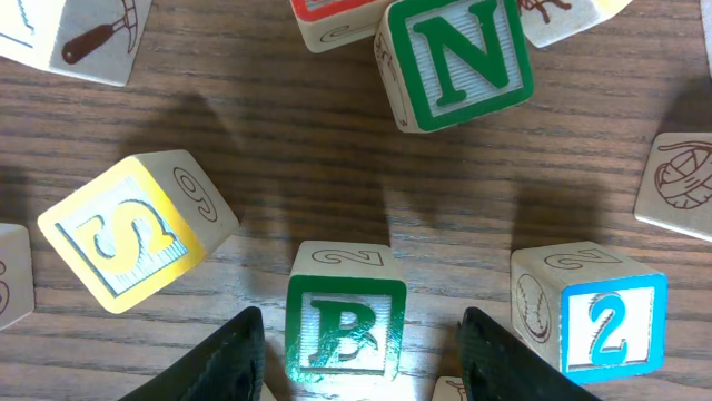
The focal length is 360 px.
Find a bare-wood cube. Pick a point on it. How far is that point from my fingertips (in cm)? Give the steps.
Where the fingertips would meet: at (355, 328), depth: about 9.5 cm
Bare-wood cube: at (16, 262), depth: about 10.9 cm
Forward = object depth - fingertip depth = 10.9 - 9.5 = 1.4 cm
Right of the fingertips: about -10.4 cm
Down from the fingertips: about -1.5 cm
Distance = sqrt(forward^2 + right^2 + down^2) = sqrt(1.4^2 + (-10.4)^2 + (-1.5)^2) = 10.6 cm
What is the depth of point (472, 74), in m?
0.083
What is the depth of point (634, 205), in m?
0.124
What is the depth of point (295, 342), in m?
0.093
